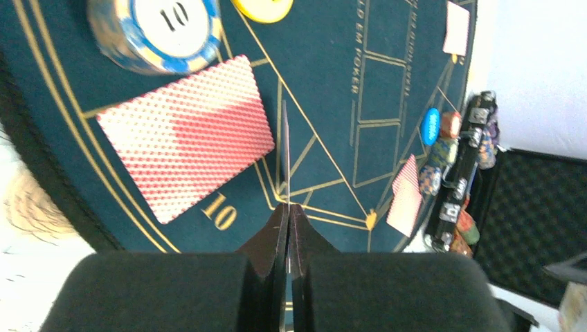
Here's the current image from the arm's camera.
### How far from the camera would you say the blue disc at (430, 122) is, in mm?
~400 millimetres

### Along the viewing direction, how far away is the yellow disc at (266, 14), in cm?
~17.8 centimetres

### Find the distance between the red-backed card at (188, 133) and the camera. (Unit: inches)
~6.3 inches

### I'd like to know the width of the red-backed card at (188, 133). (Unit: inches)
~3.5 inches

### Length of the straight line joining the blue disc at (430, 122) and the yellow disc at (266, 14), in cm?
~30.1 centimetres

